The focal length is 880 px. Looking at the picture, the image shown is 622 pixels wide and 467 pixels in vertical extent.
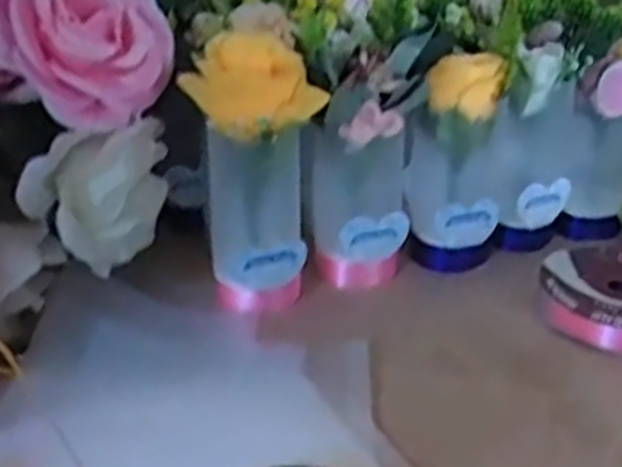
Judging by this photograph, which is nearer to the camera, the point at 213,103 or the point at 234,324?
the point at 213,103

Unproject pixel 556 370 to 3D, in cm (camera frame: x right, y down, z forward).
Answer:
(13.0, 7.3, 46.3)

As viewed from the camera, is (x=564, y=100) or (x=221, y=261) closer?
(x=221, y=261)

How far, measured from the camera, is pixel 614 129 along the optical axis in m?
0.602

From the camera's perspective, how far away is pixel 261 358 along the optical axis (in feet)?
1.538

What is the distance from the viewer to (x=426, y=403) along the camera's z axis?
426mm

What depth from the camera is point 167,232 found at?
58.0 cm

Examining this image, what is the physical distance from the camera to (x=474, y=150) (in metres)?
0.541

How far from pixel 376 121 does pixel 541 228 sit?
0.174 meters

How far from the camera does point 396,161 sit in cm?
54.0

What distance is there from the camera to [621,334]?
1.580 feet

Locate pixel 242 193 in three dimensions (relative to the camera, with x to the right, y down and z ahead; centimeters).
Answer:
(-3.7, -2.2, 48.9)

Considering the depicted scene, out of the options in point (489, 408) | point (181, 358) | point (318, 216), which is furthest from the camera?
point (318, 216)

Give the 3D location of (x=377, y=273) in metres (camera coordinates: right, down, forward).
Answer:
(0.042, 0.025, 0.551)

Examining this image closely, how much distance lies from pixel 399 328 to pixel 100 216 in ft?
0.553

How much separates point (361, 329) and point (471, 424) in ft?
0.302

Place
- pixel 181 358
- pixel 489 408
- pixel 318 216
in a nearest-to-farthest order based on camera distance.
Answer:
pixel 489 408
pixel 181 358
pixel 318 216

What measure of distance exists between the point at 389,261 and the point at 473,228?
57 millimetres

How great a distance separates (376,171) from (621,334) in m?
0.169

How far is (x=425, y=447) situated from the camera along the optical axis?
1.323 ft

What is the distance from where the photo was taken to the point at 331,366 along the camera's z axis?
0.457 m

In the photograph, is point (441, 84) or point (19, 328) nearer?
point (19, 328)

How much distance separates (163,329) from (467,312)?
0.568ft
